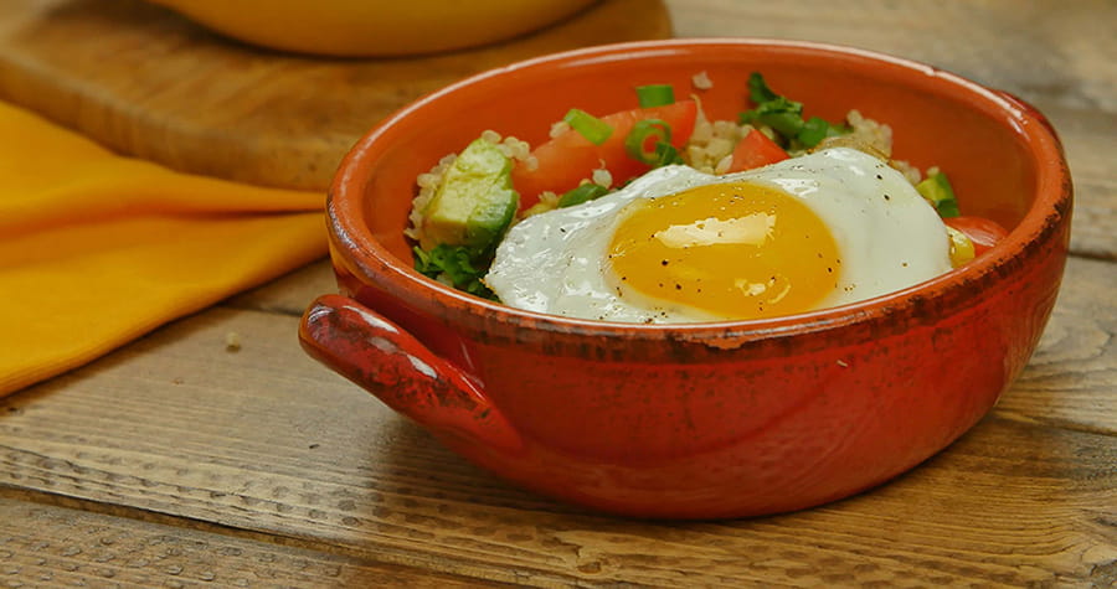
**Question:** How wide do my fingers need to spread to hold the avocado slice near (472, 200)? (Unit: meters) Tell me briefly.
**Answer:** About 0.019 metres.

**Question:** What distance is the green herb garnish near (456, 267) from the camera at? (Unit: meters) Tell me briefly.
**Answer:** 0.466 metres or so.

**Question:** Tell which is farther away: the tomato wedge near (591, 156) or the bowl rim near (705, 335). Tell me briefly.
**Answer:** The tomato wedge, by depth.

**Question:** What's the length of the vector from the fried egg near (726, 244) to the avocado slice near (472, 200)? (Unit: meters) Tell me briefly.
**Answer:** Somewhere around 0.077 metres.

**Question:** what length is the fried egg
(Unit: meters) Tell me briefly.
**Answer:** 0.096 metres, roughly.

